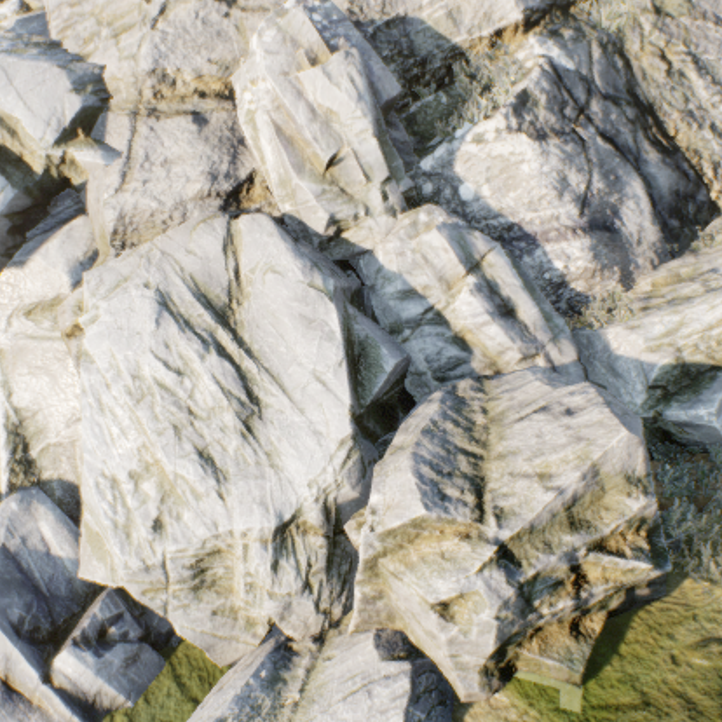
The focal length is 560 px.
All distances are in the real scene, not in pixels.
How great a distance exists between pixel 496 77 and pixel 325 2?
10.8 feet

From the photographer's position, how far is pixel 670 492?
8291 mm

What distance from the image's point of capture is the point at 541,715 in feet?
20.8

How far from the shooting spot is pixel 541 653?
21.4ft

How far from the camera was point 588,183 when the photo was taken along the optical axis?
32.5ft

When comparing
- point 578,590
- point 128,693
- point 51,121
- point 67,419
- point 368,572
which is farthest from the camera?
point 51,121

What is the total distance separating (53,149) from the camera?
992 centimetres

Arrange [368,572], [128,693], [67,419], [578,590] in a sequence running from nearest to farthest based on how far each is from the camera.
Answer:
[578,590], [368,572], [128,693], [67,419]

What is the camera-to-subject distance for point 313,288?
328 inches

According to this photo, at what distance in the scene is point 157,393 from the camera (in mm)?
7925

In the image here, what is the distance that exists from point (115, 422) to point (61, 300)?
338 cm

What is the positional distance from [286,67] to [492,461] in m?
6.94

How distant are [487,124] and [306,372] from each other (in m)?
5.51

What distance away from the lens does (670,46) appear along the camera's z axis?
1153 centimetres

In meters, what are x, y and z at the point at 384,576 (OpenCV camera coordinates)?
(0.25, 2.61, 6.86)

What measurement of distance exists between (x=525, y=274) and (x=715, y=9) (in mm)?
7083

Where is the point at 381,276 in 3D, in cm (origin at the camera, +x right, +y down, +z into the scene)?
(28, -140, 938)

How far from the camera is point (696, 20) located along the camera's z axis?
11.7 m

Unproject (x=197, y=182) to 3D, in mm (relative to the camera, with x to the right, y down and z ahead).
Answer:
(-3016, -3277, 9908)

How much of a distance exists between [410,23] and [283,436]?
8361mm

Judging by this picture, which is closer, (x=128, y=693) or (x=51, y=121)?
(x=128, y=693)

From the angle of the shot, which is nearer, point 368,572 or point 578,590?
point 578,590

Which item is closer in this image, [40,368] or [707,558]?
[707,558]
